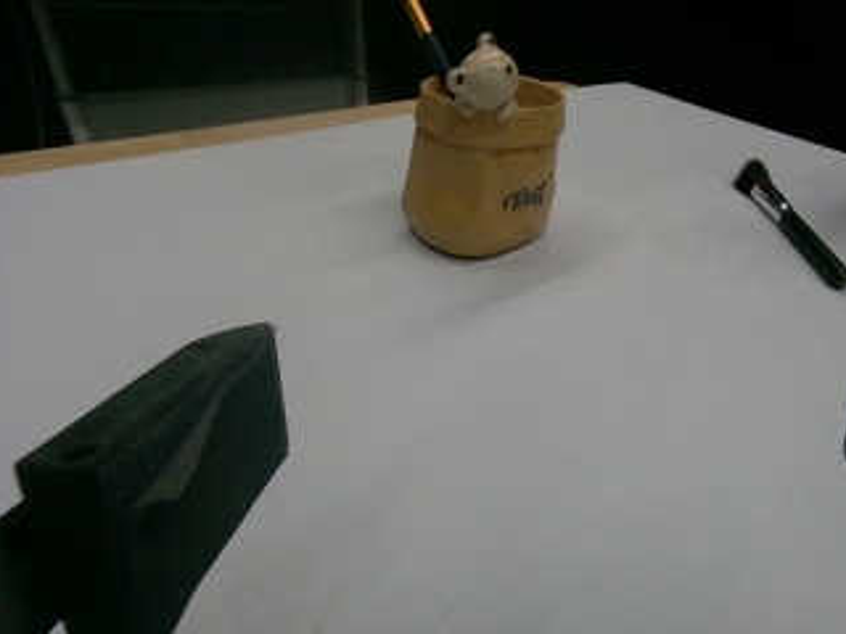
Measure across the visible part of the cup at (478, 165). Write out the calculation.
Physical size ≈ 7.5 cm
Edges: (411, 155), (555, 177)
Size in pixels = √((555 − 411)² + (177 − 155)²) = 146 px
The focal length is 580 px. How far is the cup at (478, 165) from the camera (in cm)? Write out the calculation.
Distance = focal length × physical size ÷ size in pixels = 580 × 7.5 ÷ 146 = 29.8 cm
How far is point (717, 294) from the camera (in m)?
0.302
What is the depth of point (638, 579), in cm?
16.6
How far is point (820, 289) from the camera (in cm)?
31.8
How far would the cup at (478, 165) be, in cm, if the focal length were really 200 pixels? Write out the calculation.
Distance = focal length × physical size ÷ size in pixels = 200 × 7.5 ÷ 146 = 10.3 cm
